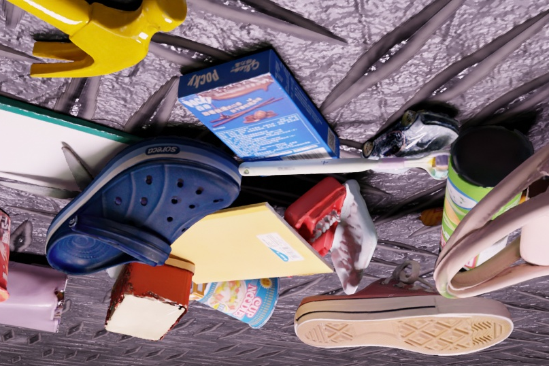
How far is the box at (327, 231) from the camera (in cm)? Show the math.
Edge pixels: (288, 206), (356, 289)
True size across the view ≈ 12.7 cm
Apparent size = √((356 − 288)² + (289 − 206)²) = 107 px
Focal length ≈ 620 px
Depth = focal length × true size / apparent size = 620 × 12.7 / 107 = 73.6 cm
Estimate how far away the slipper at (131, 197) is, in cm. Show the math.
Edge pixels: (65, 273), (210, 145)
True size across the view ≈ 19.8 cm
Apparent size = √((210 − 65)² + (273 − 145)²) = 193 px
Depth = focal length × true size / apparent size = 620 × 19.8 / 193 = 63.6 cm
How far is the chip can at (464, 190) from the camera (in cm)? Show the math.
Edge pixels: (495, 126), (473, 269)
True size across the view ≈ 14.9 cm
Apparent size = √((495 − 473)² + (269 − 126)²) = 145 px
Depth = focal length × true size / apparent size = 620 × 14.9 / 145 = 63.7 cm
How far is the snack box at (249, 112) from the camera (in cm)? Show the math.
Edge pixels: (180, 77), (338, 157)
True size across the view ≈ 15.6 cm
Apparent size = √((338 − 180)² + (157 − 77)²) = 177 px
Depth = focal length × true size / apparent size = 620 × 15.6 / 177 = 54.6 cm
